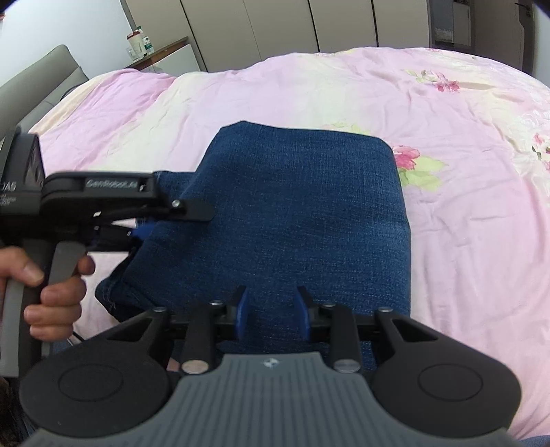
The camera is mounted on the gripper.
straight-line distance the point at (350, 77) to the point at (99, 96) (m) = 0.85
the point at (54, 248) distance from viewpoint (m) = 0.14
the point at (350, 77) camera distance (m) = 0.47
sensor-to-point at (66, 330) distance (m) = 0.15
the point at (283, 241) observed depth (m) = 0.17
